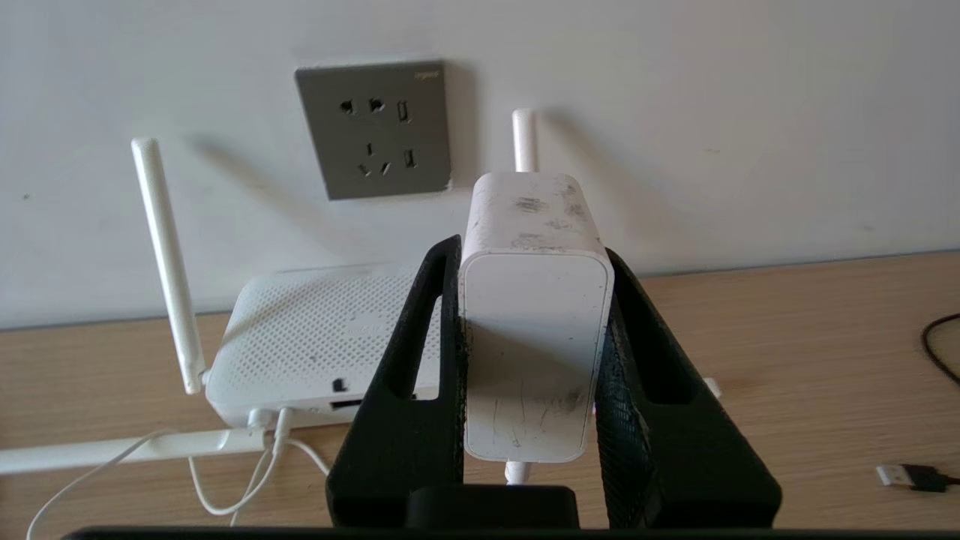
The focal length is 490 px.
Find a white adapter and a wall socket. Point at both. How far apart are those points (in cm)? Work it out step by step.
White adapter: at (535, 263), depth: about 8.7 cm
Wall socket: at (375, 106), depth: about 29.1 cm
Offset in the image plane: about 12.3 cm
Depth offset = 29.1 - 8.7 = 20.4 cm
Distance = sqrt(offset in the image plane^2 + depth offset^2) = sqrt(12.3^2 + 20.4^2) = 23.8 cm
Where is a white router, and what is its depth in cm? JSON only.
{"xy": [311, 323], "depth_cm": 33.4}
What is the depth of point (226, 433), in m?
0.30
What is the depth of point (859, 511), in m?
0.25
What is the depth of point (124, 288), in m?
0.37
